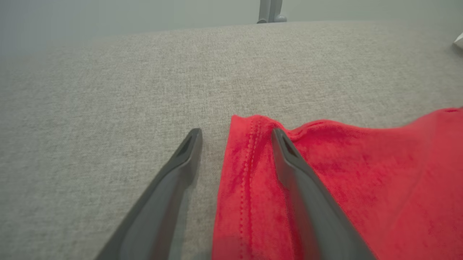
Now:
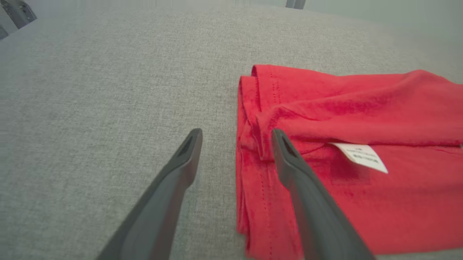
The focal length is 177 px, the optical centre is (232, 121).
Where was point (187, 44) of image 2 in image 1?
[71, 243]
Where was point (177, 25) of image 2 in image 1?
[62, 157]
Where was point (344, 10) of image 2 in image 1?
out of view
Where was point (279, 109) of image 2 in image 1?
moved
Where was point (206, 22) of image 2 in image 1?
[125, 129]
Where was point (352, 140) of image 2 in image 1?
moved
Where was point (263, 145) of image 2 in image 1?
moved
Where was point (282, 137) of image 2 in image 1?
on the gripper
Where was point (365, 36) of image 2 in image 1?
[429, 84]
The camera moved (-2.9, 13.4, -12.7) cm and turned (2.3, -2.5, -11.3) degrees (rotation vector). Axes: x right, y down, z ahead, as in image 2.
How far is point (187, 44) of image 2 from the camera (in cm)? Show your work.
In image 1: (71, 243)
Lens distortion: too large to triangulate
Estimated depth ≈ 20.3 cm
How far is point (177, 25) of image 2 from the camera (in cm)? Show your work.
In image 1: (62, 157)
Lens distortion: too large to triangulate
Estimated depth ≈ 23.3 cm
